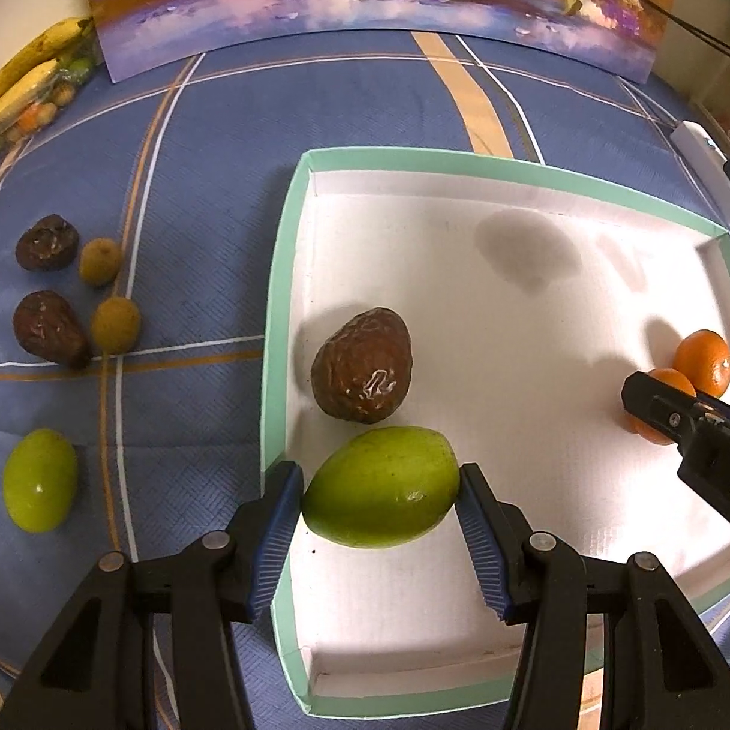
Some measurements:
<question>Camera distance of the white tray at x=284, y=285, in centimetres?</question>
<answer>about 12.8 centimetres</answer>
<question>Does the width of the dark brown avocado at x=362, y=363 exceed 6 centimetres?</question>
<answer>nope</answer>
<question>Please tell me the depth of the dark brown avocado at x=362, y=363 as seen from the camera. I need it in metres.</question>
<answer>about 0.118 metres</answer>
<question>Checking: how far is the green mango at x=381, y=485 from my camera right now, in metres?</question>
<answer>about 0.103 metres</answer>
